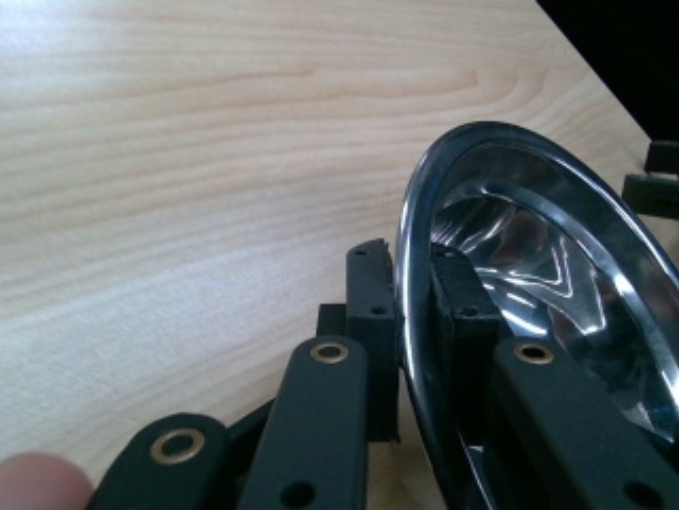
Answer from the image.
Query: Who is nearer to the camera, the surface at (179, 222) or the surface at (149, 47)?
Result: The surface at (179, 222)
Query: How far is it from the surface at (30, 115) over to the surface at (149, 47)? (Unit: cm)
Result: 5.4 cm
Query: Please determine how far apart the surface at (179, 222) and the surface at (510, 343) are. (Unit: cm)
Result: 10.8 cm
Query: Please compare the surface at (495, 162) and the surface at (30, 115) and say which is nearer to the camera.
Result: The surface at (30, 115)
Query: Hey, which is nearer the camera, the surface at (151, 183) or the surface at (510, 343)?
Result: The surface at (510, 343)
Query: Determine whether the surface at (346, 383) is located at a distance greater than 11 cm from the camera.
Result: No
